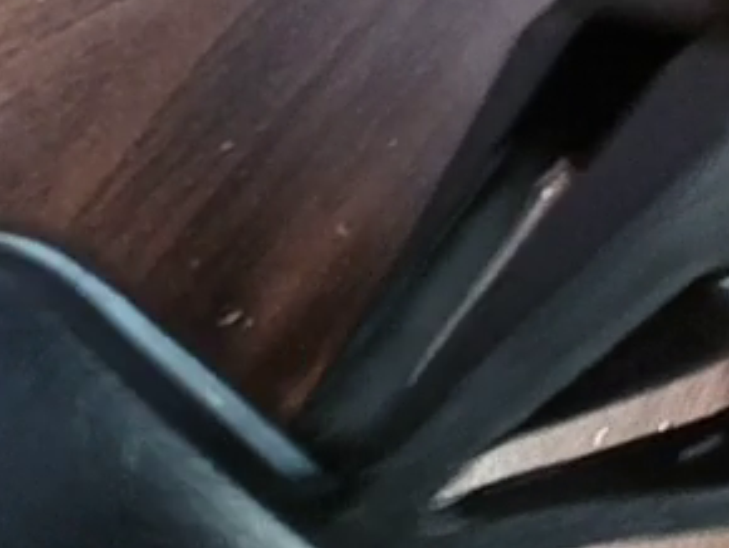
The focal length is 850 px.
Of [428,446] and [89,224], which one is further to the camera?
[89,224]

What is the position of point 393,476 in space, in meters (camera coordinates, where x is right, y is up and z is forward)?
(0.004, -0.025, 0.101)

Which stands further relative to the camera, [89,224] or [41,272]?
[89,224]

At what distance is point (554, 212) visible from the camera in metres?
0.095

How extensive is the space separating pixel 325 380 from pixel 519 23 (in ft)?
0.452

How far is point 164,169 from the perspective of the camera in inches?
6.43

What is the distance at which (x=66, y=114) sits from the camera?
0.157 m

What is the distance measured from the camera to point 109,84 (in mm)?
163

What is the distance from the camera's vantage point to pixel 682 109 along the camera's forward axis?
3.31 inches

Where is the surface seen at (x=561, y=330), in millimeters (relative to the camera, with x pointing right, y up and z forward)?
(21, -6, 88)

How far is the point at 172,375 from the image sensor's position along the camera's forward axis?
10.5 cm

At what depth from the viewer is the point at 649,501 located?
0.104 m

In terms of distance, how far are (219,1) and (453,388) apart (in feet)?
0.395

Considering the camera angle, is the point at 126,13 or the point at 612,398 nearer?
the point at 612,398

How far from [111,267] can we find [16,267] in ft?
0.161

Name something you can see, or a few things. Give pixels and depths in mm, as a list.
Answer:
- case [43, 498]: 98 mm

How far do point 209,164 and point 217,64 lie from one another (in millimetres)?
24

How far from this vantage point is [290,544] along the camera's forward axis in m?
0.102
